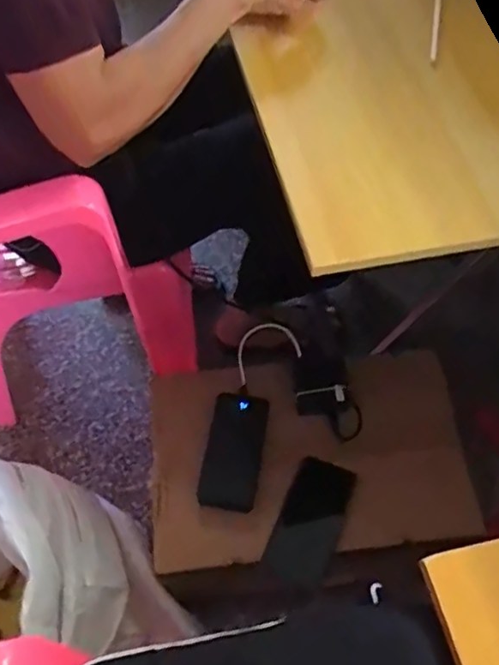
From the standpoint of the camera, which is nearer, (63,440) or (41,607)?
(41,607)

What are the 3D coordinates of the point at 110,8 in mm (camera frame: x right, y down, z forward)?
(-165, -382, 744)

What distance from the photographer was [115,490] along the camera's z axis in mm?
961

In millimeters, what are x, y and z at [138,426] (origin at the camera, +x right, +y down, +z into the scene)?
(-189, 161, 1017)

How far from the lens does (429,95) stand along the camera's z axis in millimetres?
664

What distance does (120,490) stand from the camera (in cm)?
96.1

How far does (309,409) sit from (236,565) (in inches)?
9.11

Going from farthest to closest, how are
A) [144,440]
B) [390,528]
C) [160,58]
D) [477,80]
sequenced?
[144,440] > [390,528] > [477,80] > [160,58]

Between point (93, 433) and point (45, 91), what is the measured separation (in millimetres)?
608

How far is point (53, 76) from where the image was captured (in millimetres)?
544

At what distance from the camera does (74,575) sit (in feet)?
2.25

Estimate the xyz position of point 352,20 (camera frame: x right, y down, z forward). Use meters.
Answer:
(0.120, -0.359, 0.721)

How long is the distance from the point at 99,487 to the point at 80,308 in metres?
0.34

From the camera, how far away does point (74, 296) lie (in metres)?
0.78

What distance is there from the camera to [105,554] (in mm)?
724

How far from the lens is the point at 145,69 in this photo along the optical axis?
60.1 centimetres

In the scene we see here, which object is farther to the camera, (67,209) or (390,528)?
(390,528)

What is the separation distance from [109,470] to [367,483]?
1.436 ft

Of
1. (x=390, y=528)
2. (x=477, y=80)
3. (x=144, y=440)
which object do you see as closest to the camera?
(x=477, y=80)

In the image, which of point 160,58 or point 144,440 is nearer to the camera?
point 160,58

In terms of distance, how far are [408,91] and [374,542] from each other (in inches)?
20.99

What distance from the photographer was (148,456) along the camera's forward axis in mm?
998

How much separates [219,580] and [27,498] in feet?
0.84
